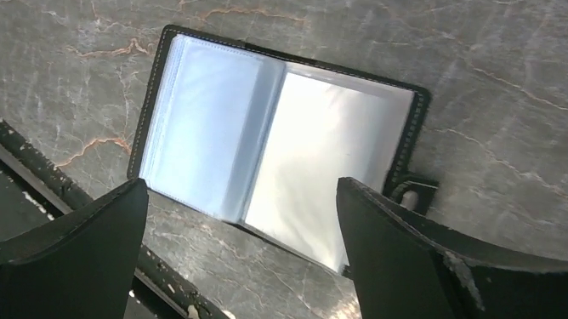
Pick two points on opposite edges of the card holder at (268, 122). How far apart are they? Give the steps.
True size ≈ 10.1 cm
Edges: (266, 239), (311, 60)
Size in pixels = sqrt((311 - 266)^2 + (239 - 60)^2) = 185 px
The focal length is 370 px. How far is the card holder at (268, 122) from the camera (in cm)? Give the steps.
Distance from the camera = focal length * true size / size in pixels = 370 * 10.1 / 185 = 20.2 cm
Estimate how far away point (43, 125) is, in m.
0.278
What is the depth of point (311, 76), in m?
0.192
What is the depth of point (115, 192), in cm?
12.3
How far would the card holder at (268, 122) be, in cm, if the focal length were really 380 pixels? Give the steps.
Distance from the camera = focal length * true size / size in pixels = 380 * 10.1 / 185 = 20.7 cm
